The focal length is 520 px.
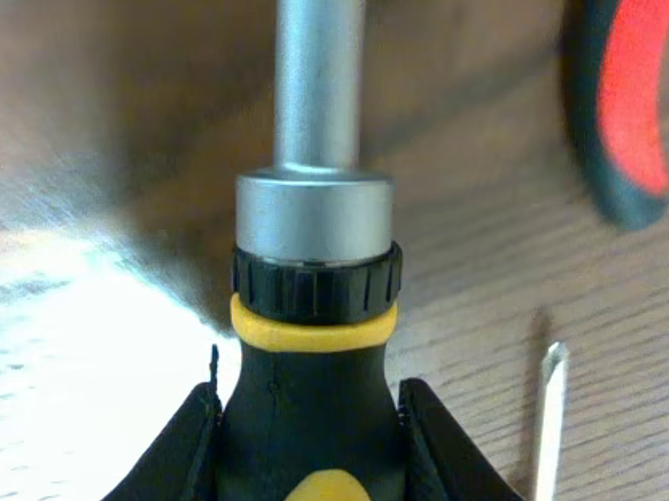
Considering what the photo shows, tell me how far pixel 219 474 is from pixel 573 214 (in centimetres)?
8.8

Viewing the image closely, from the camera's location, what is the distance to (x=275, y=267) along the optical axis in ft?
0.242

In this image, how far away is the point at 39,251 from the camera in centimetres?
9.8

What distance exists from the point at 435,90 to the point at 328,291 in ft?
0.161

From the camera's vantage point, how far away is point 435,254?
11.3 cm

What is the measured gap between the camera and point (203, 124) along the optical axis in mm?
95

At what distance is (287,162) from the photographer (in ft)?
0.257

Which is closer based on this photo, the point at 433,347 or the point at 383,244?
the point at 383,244

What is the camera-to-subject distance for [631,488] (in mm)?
151

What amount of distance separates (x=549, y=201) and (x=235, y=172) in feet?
0.217

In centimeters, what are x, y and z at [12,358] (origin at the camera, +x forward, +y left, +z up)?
(10.5, 6.7, -2.3)

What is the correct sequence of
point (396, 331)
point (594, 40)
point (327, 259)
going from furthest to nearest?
1. point (396, 331)
2. point (594, 40)
3. point (327, 259)

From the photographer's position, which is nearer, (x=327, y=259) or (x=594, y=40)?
(x=327, y=259)

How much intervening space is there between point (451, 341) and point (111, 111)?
0.284ft

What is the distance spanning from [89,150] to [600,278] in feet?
0.369

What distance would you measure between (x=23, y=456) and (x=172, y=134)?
81mm

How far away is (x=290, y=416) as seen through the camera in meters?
0.076

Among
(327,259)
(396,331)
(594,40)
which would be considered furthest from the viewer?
(396,331)

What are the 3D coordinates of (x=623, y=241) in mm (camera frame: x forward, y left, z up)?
(120, -64, 2)

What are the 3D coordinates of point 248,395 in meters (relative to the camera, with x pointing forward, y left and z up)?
(0.079, 0.013, -0.022)

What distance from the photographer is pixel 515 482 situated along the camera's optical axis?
14.2 cm

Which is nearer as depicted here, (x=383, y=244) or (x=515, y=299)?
(x=383, y=244)

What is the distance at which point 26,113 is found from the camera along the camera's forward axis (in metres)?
0.088
